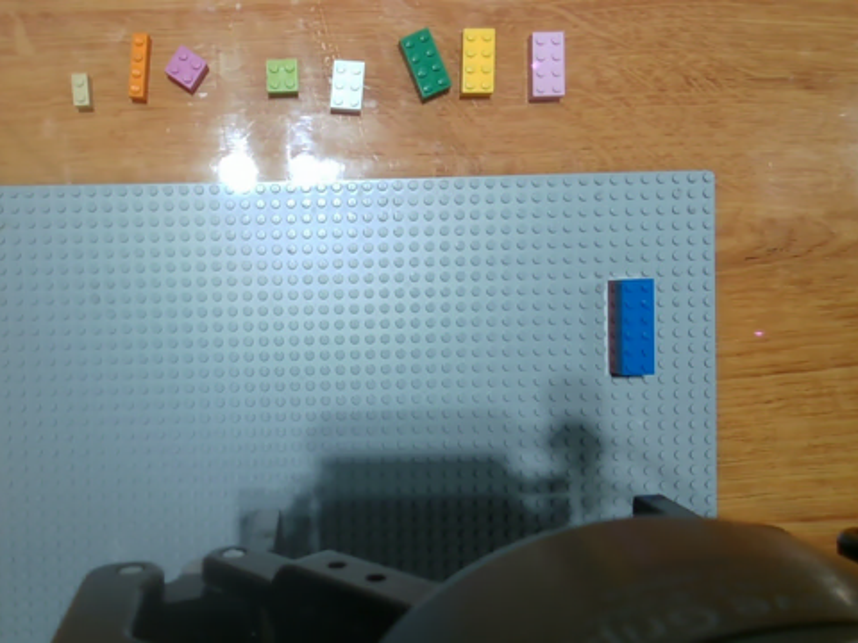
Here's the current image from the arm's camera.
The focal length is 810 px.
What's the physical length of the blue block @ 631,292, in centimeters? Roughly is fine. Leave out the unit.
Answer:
5
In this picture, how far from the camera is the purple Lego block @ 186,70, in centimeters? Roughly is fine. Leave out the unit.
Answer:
41
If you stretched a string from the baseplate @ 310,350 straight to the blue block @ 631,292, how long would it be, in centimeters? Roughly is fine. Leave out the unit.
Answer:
16
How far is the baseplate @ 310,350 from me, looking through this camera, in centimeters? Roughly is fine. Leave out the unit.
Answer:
42
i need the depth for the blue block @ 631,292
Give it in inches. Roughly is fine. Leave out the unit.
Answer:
16
